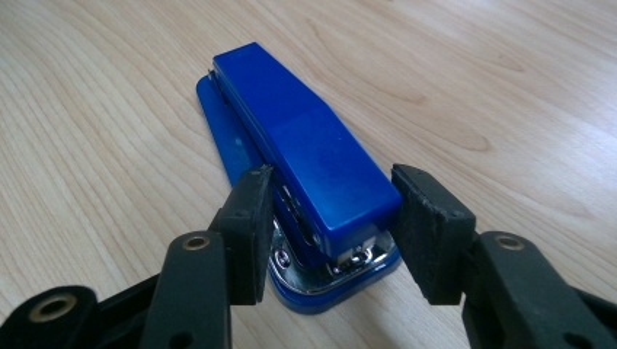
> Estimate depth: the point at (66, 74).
Looks like 0.192 metres.
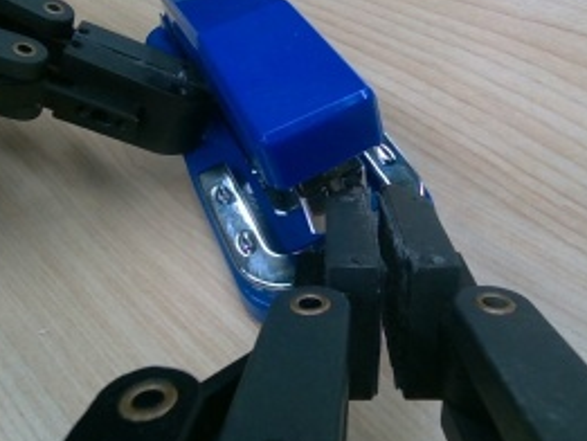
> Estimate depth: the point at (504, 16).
Looks like 0.178 metres.
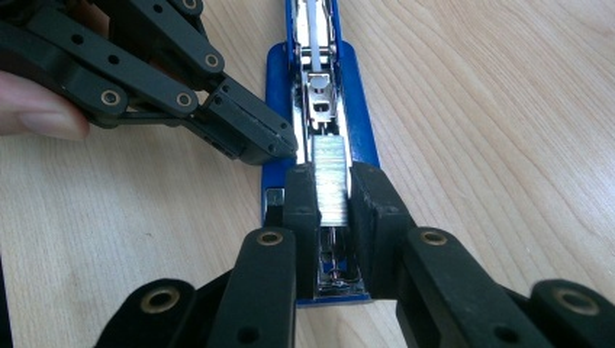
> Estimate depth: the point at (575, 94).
Looks like 0.177 metres.
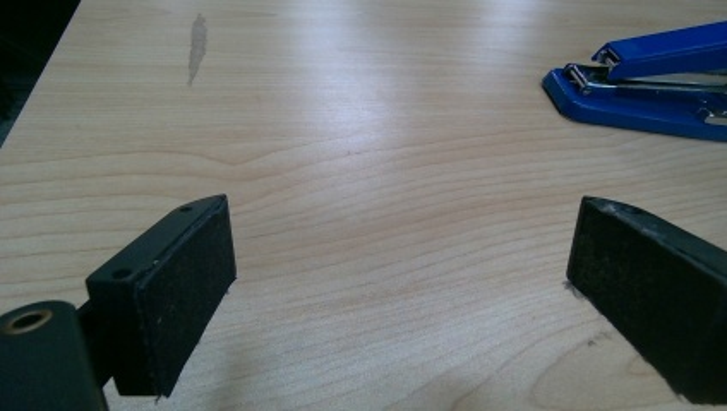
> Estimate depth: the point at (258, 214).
Looks like 0.147 metres.
